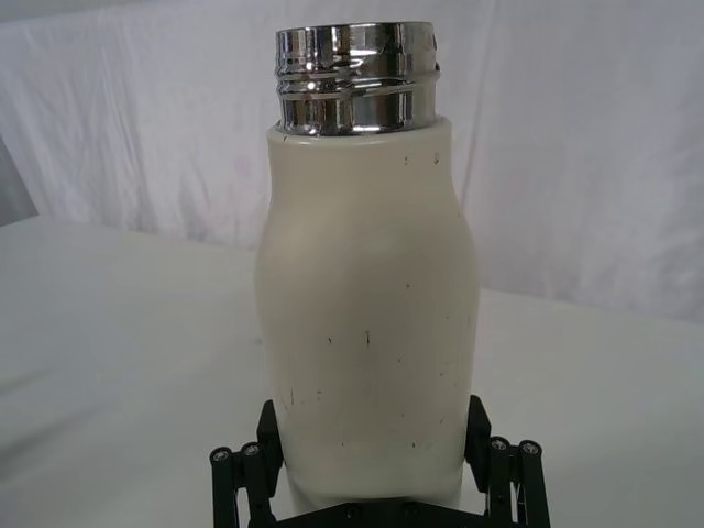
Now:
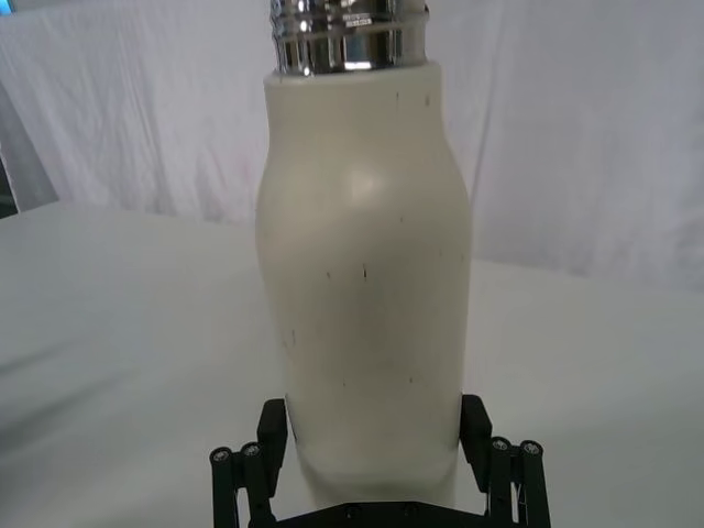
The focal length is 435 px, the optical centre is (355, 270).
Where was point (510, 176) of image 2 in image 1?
[500, 201]
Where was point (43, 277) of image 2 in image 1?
[16, 300]
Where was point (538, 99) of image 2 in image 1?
[527, 126]
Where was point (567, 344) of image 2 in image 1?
[558, 379]
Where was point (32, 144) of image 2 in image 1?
[10, 157]
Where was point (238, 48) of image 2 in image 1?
[224, 67]
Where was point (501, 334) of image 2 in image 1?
[491, 368]
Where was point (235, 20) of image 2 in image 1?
[222, 38]
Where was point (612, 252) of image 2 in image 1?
[601, 279]
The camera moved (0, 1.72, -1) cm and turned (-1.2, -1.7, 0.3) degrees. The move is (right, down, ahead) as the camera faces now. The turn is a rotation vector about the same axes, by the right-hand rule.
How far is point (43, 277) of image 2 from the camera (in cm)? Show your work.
Same point in image 1: (16, 300)
Lens distortion: small
With the camera's turn undone = (16, 300) rotated by (1.2, 1.7, -0.3) degrees = (37, 292)
Shift in y = 292 - 277 = 15 px
Pixels from centre = 292 - 270 = 22 px
Depth = (focal length × move down - pixels from centre × move ahead) / shift = (435 × 1.72 - 22 × (-1)) / 15 = (748.2 - (-22)) / 15 = 770.2 / 15 = 51.3 cm
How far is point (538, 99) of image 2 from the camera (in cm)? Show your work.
Same point in image 1: (527, 126)
Lens distortion: small
With the camera's turn undone = (527, 126) rotated by (1.2, 1.7, -0.3) degrees = (543, 113)
Shift in y = 113 - 99 = 14 px
Pixels from centre = 113 - 270 = -157 px
Depth = (focal length × move down - pixels from centre × move ahead) / shift = (435 × 1.72 - (-157) × (-1)) / 14 = (748.2 - 157) / 14 = 591.2 / 14 = 42.2 cm
